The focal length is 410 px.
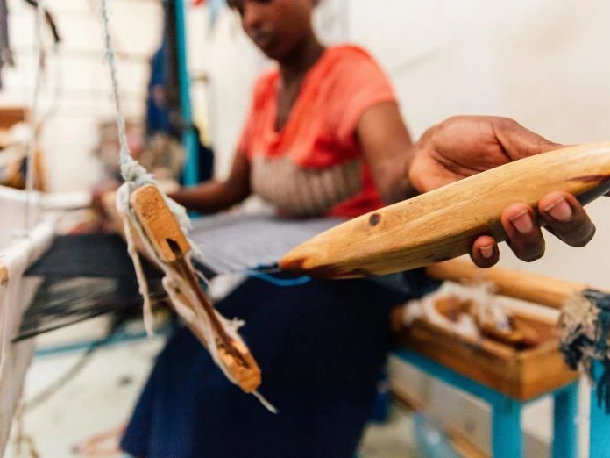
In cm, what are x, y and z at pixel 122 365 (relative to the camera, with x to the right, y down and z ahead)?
(-62, 47, 139)

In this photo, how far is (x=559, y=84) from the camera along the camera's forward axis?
0.52 meters

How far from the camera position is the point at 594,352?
15.1 inches

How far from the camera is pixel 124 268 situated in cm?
53

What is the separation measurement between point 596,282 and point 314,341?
35 cm

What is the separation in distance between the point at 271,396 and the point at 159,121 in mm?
1384

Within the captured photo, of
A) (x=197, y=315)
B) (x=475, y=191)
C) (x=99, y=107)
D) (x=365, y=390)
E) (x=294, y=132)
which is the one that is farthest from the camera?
(x=99, y=107)

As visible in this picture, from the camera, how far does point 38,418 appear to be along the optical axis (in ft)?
3.47

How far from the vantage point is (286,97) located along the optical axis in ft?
2.63

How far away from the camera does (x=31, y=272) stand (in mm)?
496

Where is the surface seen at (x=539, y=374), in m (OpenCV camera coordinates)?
(0.33, 0.21, 0.58)

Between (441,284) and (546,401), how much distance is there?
34cm

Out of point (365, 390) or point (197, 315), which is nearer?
point (197, 315)

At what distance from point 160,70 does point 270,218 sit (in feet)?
3.43

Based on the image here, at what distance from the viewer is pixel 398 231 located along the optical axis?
29 cm

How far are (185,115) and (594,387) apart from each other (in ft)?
4.61

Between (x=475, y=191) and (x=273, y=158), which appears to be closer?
(x=475, y=191)

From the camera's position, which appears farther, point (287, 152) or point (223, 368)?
point (287, 152)

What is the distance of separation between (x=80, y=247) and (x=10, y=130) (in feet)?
6.63

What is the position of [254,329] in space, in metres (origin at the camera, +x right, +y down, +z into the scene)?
(-0.07, 0.13, 0.55)

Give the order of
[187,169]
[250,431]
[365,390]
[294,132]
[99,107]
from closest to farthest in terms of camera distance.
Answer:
[250,431] < [365,390] < [294,132] < [187,169] < [99,107]

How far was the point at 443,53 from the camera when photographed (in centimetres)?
69

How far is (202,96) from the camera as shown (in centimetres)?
218
